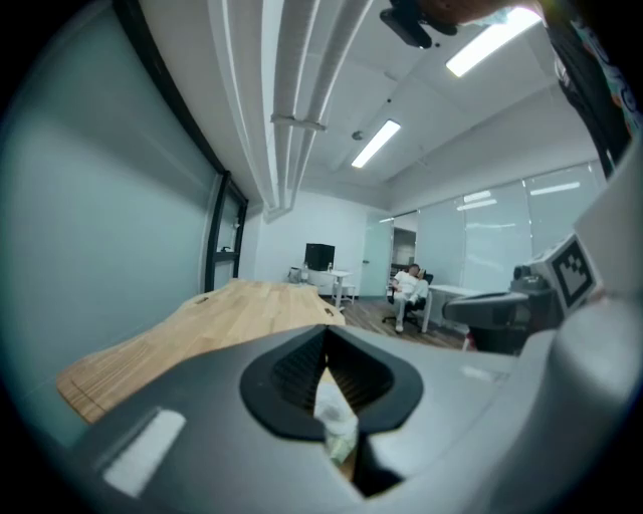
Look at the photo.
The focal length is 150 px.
Q: Which is the closer of the two, point (289, 273) or point (367, 264)?
A) point (289, 273)
B) point (367, 264)
A: A)
Q: What's the distance from my viewpoint to point (330, 153)?
A) 32.7 m
B) 15.1 m
C) 3.2 m
D) 7.0 m
A: C)
Q: From the viewpoint of this shot, is point (401, 155) under 6 m away?
A) Yes
B) No
A: A)
Q: Would you say point (409, 175) sits under 2 m away from the camera?
A) Yes
B) No
A: B)
Q: Using depth, how far is point (444, 216) from point (401, 155)?
A) 1.0 m
B) 1.7 m
A: B)
Q: Depth estimate for point (279, 255), please.
A) 2.1 m
B) 3.4 m
C) 5.7 m
D) 9.5 m
A: B)
